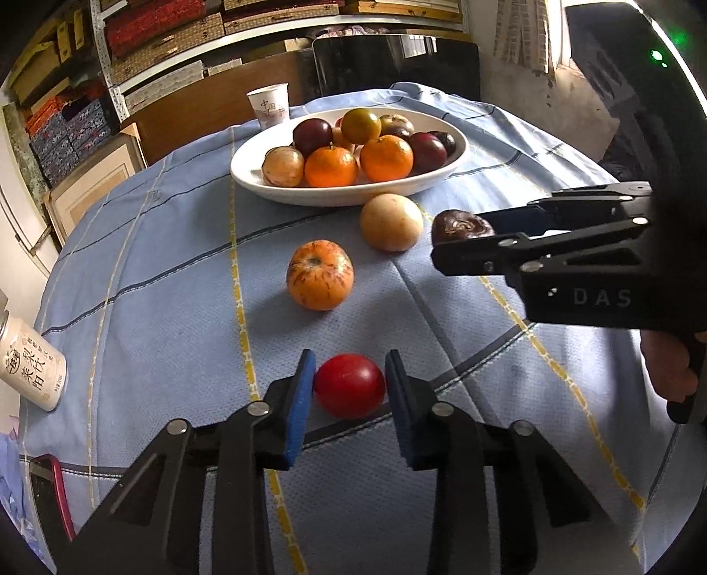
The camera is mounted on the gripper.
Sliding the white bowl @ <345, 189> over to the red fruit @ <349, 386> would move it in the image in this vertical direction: down.
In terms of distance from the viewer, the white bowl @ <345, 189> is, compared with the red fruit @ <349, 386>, farther.
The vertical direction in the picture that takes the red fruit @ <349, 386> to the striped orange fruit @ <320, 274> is up.
